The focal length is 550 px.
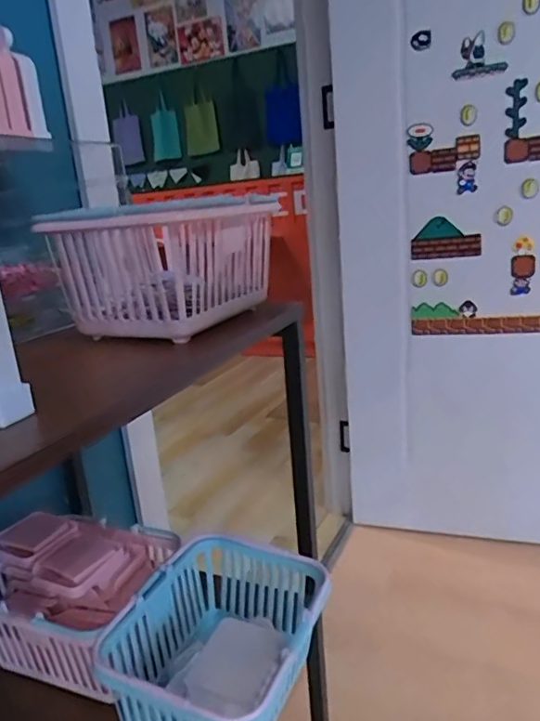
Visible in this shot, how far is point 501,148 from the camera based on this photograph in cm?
116.4

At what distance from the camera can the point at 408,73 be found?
1164 millimetres

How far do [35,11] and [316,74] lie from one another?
71.0 centimetres

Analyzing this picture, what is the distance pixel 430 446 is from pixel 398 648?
499 millimetres

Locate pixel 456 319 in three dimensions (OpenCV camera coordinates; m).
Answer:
(0.438, -0.097, 1.290)

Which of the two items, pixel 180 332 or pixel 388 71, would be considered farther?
pixel 388 71

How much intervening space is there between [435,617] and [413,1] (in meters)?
1.323

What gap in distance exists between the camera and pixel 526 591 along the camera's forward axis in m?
1.301

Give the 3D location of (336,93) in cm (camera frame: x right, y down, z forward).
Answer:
(14.5, -58.2, 120.2)

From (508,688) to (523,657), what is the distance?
90 millimetres

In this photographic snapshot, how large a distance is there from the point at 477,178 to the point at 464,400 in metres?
0.545

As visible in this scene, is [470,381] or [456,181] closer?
[456,181]

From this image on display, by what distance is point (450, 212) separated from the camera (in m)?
1.230

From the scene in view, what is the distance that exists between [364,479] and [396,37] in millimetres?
1037

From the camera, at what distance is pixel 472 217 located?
121.7cm

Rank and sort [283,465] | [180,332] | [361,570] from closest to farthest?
[180,332] → [361,570] → [283,465]

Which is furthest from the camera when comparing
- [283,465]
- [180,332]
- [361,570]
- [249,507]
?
[283,465]

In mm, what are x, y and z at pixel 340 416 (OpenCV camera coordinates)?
(194, 154, 1508)

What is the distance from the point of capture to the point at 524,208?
1.183 m

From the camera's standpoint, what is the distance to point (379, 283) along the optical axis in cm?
129.5

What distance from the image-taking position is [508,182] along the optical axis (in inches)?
46.43

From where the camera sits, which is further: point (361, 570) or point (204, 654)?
point (361, 570)

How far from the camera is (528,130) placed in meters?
1.140
